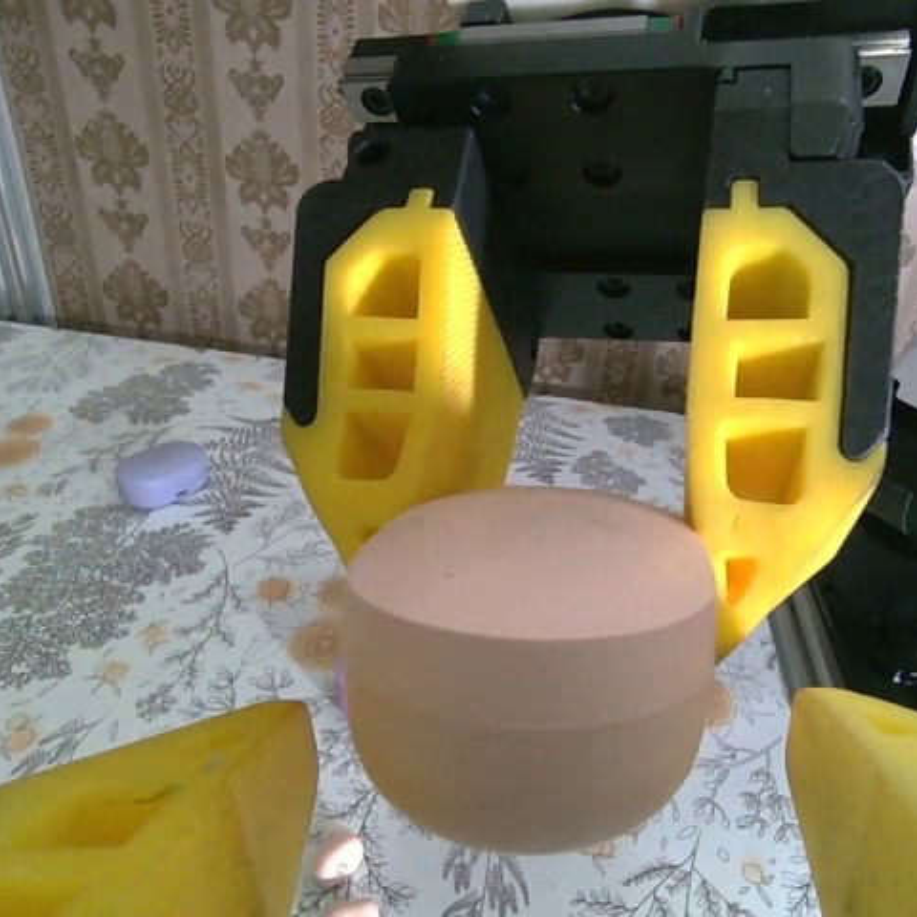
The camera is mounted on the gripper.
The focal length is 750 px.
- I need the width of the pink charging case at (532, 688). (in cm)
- About 3.6 cm across.
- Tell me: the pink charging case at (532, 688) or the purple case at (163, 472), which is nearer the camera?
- The pink charging case is nearer.
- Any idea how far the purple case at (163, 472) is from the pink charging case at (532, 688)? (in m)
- Roughly 0.489 m.
